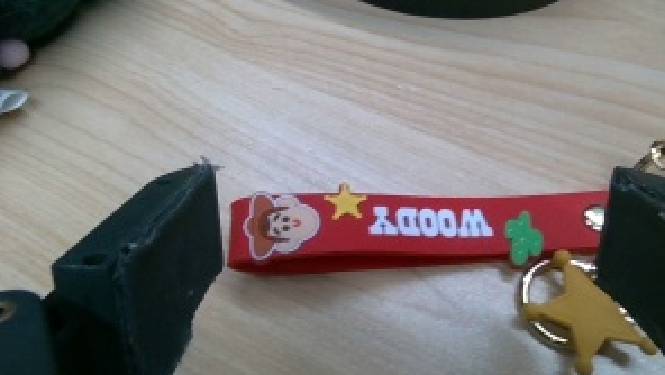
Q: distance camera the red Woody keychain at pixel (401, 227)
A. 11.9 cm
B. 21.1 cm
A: A
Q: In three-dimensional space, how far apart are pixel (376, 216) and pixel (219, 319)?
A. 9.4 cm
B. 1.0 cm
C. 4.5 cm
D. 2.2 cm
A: C
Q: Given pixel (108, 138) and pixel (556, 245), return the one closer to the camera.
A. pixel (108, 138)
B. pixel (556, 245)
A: B
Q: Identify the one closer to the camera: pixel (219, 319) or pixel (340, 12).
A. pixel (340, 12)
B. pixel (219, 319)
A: B
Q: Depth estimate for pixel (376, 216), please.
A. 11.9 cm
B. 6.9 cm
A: A
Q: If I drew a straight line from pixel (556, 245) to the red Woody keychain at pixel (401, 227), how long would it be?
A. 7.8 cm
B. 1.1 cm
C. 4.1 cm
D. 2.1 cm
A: C
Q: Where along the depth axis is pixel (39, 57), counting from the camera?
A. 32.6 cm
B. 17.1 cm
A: B
